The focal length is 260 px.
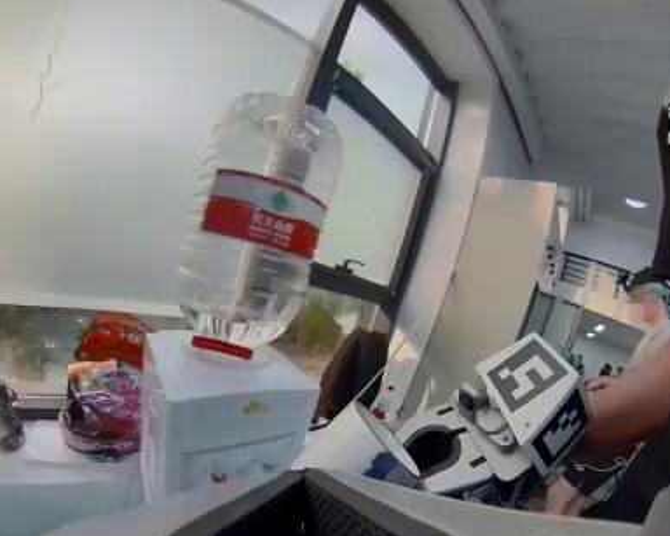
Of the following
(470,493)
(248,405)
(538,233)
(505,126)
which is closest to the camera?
(470,493)

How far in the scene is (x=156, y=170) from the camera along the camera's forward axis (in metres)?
0.76

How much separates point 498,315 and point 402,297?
568 millimetres

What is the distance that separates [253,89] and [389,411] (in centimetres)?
168.0

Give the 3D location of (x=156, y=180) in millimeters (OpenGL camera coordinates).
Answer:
(-570, 316, -764)

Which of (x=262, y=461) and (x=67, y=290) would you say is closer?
(x=262, y=461)

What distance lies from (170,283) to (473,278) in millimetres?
1417

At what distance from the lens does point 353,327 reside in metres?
1.64

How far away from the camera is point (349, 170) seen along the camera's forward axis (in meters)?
1.26

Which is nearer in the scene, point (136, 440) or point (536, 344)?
point (536, 344)

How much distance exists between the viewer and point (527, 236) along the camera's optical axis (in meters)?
1.22

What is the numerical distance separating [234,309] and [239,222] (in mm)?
141

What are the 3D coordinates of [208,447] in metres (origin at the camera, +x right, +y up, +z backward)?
(-0.204, -0.285, -0.329)

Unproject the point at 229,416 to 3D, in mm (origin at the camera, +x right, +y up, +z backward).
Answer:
(-165, -229, -347)

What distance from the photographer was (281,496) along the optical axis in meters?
0.07

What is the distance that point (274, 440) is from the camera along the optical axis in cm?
42.7

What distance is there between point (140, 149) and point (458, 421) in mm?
1039

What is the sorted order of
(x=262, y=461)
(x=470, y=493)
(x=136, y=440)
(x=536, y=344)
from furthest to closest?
(x=136, y=440)
(x=262, y=461)
(x=536, y=344)
(x=470, y=493)

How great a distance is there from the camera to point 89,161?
2.020 feet

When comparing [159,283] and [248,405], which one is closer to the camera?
[248,405]

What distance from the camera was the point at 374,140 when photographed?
1331 millimetres

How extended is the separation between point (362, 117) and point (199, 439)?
140.9 cm

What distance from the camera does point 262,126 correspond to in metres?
0.41
